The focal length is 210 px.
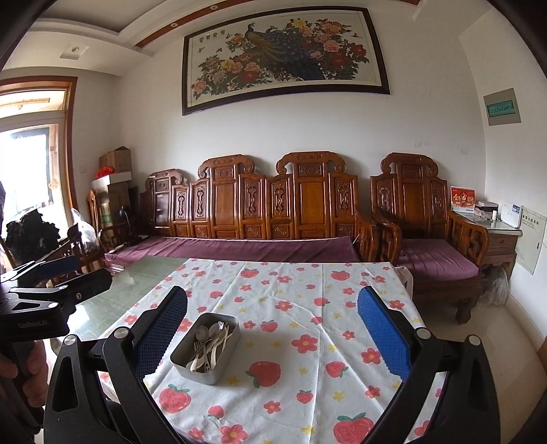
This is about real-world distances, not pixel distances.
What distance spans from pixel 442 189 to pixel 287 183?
4.217 ft

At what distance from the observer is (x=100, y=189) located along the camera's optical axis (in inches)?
63.89

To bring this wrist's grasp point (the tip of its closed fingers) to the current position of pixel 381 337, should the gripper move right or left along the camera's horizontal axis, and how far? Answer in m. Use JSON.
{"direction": "right", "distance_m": 0.052}

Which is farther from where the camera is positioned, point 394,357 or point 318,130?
point 318,130

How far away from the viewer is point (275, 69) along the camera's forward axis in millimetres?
1356

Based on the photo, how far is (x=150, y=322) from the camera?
0.08 meters

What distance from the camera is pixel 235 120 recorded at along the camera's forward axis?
5.194 feet

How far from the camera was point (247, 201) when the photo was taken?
1667 millimetres

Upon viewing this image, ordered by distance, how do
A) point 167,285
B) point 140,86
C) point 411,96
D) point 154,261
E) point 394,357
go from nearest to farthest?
1. point 394,357
2. point 167,285
3. point 154,261
4. point 411,96
5. point 140,86

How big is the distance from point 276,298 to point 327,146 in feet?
4.08

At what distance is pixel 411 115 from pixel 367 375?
5.807ft

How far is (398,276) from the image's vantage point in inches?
29.47

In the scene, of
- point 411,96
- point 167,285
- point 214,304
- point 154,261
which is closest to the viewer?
point 214,304

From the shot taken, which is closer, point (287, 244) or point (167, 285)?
point (167, 285)

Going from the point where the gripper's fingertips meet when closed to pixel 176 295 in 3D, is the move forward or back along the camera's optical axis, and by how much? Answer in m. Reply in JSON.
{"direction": "back", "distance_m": 0.028}

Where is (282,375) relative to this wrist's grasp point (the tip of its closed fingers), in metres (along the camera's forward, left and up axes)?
(0.275, -0.022, -0.301)

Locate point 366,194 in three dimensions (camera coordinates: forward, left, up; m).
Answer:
(1.509, -0.730, 0.277)

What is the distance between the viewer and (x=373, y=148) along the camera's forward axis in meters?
1.40

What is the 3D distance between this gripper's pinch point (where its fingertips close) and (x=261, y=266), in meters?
0.84

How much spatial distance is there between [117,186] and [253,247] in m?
1.61

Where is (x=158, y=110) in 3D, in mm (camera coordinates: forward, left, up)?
(1691, 1176, 1240)

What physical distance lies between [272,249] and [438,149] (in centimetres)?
159.3

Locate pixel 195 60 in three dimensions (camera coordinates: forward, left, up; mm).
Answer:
(1438, 744, 1644)

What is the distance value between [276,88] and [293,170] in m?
0.71

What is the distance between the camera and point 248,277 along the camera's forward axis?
0.87m

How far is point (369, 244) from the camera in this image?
1038mm

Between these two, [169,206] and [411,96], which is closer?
[411,96]
